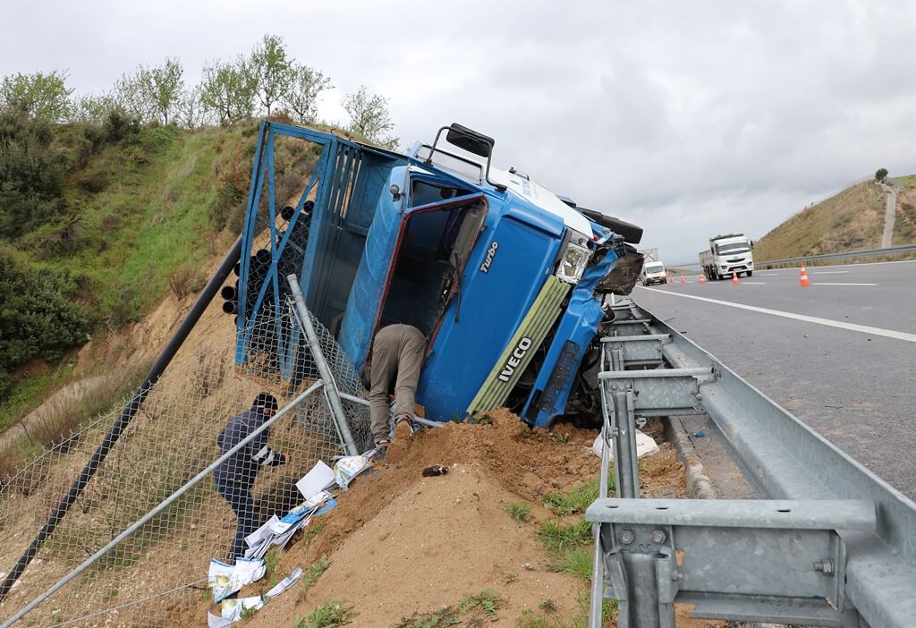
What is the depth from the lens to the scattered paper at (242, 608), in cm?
469.5
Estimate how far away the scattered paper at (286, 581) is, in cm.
463.3
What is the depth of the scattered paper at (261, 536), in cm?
557.4
